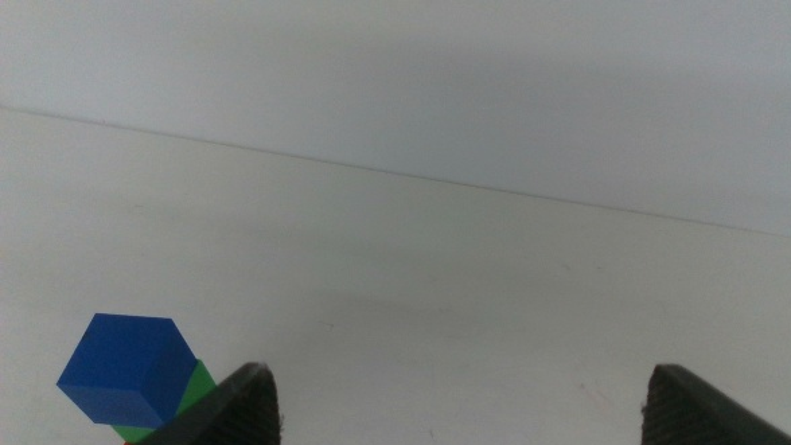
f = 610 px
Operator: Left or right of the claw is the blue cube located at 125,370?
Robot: Left
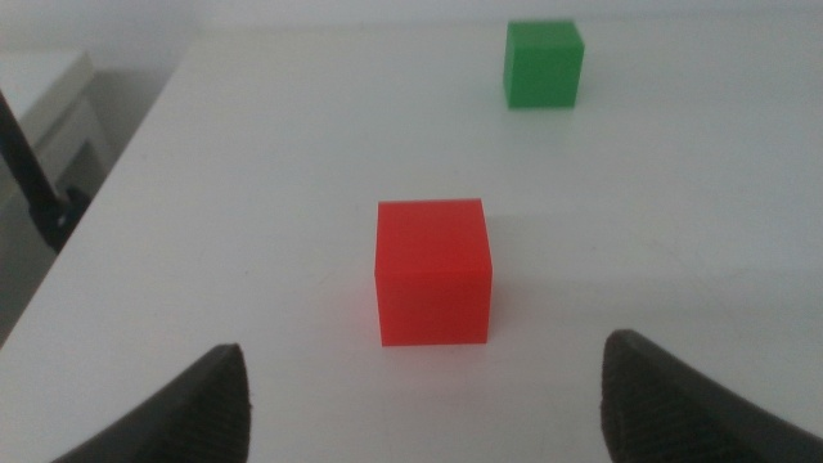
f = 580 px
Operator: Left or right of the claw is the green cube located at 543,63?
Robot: Right
